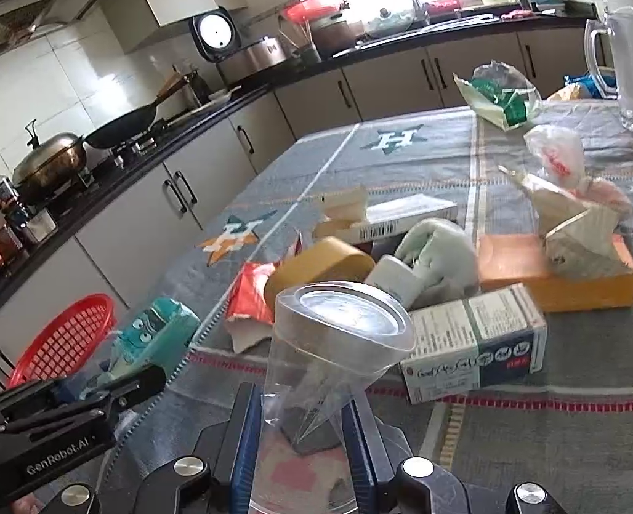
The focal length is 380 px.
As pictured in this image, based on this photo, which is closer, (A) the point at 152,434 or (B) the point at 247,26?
(A) the point at 152,434

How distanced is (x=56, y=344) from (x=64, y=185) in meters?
0.87

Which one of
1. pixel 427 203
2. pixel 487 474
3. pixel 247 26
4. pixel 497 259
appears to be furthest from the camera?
pixel 247 26

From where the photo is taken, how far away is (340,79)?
58.94 inches

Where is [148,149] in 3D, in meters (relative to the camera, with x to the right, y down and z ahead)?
(-0.576, -0.385, 1.185)

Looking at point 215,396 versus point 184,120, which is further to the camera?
point 184,120

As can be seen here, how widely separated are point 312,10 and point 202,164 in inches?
41.97

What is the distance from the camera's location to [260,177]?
589 millimetres

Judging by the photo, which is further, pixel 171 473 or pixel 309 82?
pixel 309 82

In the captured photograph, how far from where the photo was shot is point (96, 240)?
0.91 metres

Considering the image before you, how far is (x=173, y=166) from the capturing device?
3.807ft

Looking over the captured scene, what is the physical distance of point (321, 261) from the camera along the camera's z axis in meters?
0.21

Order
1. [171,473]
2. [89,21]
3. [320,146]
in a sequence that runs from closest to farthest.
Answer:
[171,473] < [320,146] < [89,21]

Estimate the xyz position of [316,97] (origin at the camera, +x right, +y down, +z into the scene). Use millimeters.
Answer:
(8, -718, 1590)

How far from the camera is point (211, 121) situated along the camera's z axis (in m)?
1.31

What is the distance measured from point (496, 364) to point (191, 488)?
155 mm

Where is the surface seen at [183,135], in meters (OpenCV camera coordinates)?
(-0.445, -0.423, 1.183)

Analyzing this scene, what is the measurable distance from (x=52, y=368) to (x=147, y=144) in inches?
42.55

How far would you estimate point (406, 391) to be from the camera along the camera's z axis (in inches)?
7.64

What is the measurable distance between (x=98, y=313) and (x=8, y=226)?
0.81 metres

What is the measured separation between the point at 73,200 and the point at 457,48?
146.1 cm

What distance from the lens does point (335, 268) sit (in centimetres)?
20.8

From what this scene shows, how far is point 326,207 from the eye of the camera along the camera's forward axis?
0.29 meters
